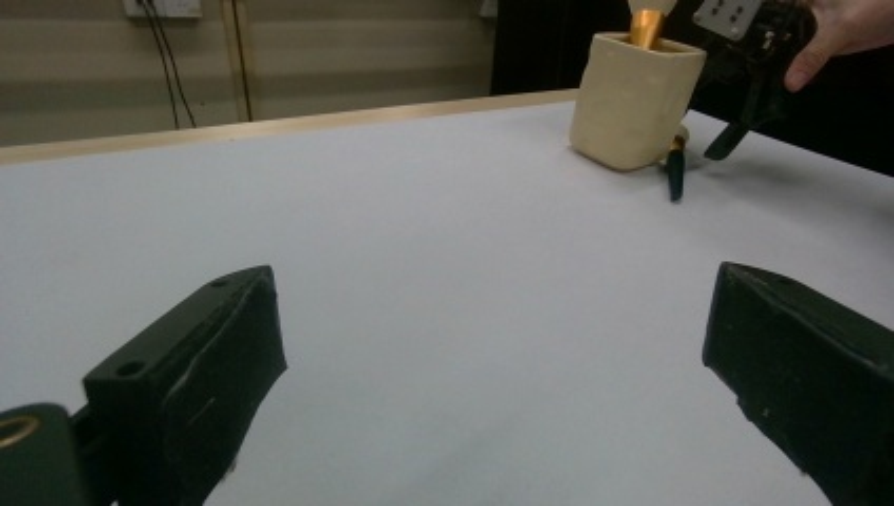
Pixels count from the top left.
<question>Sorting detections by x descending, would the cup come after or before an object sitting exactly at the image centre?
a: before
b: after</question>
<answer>a</answer>
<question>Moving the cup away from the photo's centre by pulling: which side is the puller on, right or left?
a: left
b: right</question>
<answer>b</answer>
